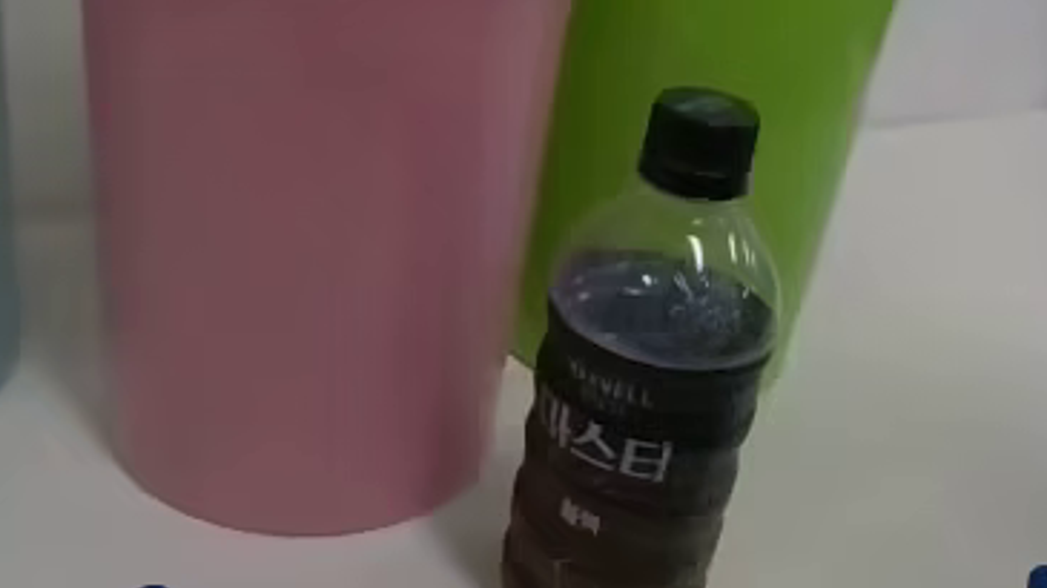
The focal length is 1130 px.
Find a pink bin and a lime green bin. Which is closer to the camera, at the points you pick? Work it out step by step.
Pink bin: at (305, 147), depth ≈ 32.1 cm
Lime green bin: at (738, 1), depth ≈ 41.3 cm
Comparison: 32.1 < 41.3
Answer: pink bin
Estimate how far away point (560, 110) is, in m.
0.46
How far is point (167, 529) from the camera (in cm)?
38.5
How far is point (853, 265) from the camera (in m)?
0.67
